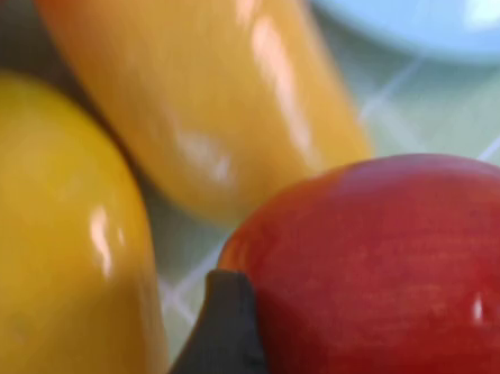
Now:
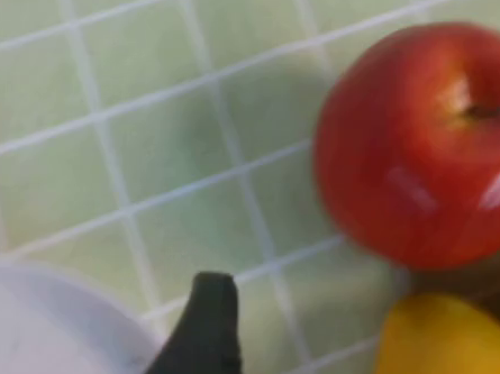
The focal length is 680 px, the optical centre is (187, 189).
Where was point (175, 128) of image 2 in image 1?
out of view
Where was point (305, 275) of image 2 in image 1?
out of view
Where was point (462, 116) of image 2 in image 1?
out of view
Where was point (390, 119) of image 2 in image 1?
out of view
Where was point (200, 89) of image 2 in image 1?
out of view
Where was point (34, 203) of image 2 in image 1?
out of view
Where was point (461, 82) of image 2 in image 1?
out of view
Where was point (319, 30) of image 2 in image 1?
out of view
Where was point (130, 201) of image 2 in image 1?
out of view
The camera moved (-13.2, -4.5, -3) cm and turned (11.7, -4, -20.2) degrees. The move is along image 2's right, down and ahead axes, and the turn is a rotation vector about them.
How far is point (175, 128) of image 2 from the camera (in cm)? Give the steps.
Match in image 1: out of view, so can't triangulate
Depth by eye ~ 28.0 cm
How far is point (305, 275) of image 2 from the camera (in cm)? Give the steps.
Match in image 1: out of view, so can't triangulate
Depth by eye ~ 26.9 cm
